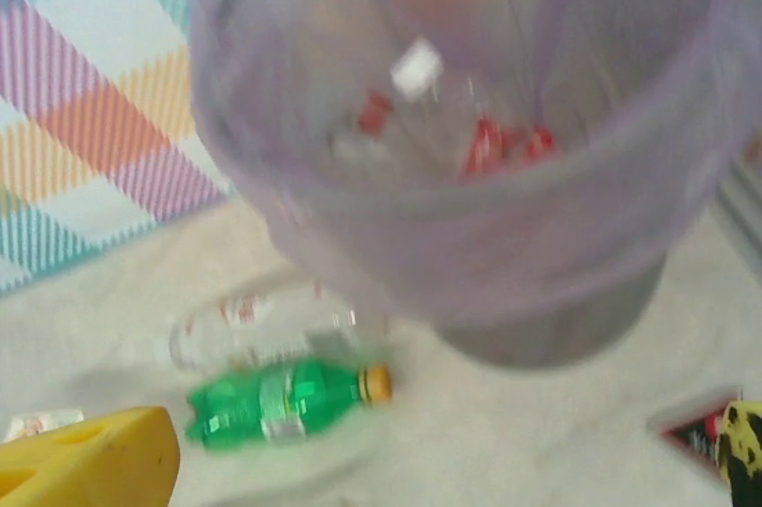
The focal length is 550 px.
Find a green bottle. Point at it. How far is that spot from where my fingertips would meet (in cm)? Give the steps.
Where the fingertips would meet: pixel (445, 432), depth ≈ 9.3 cm
Green bottle: pixel (284, 399), depth ≈ 40.5 cm
Ahead = object depth − fingertip depth = 40.5 − 9.3 = 31.2 cm
Right of the fingertips ≈ -11.5 cm
Down from the fingertips ≈ 9.3 cm
Total distance = √(ahead² + right² + down²) = √(31.2² + (-11.5)² + 9.3²) = 34.5 cm
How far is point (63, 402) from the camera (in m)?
0.535
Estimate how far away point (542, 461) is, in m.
0.389
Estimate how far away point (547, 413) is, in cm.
40.5
